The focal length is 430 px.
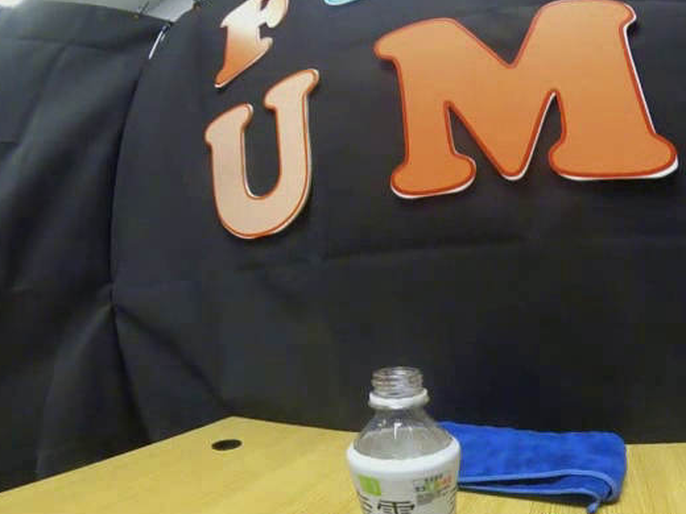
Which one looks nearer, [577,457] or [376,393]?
[376,393]

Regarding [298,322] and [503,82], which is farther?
[298,322]

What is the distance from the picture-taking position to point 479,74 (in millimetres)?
451

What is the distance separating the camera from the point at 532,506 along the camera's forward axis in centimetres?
29.8

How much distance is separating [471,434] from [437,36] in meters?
0.59

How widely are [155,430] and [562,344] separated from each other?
885mm

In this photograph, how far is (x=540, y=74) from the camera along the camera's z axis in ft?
1.34

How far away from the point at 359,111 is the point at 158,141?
1.840 ft

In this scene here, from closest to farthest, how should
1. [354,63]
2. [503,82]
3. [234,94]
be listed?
[503,82] < [354,63] < [234,94]

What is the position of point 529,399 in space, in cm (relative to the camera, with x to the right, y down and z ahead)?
(21.4, 18.5, 42.6)

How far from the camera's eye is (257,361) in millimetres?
682

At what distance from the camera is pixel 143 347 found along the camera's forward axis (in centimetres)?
84.8

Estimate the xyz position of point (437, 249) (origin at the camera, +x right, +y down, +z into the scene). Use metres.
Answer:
(0.110, -0.011, 0.490)

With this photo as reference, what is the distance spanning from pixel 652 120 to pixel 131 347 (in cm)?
104.0

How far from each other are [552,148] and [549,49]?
15.3 cm

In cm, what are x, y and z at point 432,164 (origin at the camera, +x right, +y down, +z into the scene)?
(10.0, -12.9, 48.8)

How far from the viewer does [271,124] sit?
2.216 ft

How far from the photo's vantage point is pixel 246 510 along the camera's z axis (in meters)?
0.37

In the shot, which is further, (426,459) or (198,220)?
(198,220)

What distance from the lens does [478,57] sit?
0.45 m

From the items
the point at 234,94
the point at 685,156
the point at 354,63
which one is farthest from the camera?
the point at 234,94

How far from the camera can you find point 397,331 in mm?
530
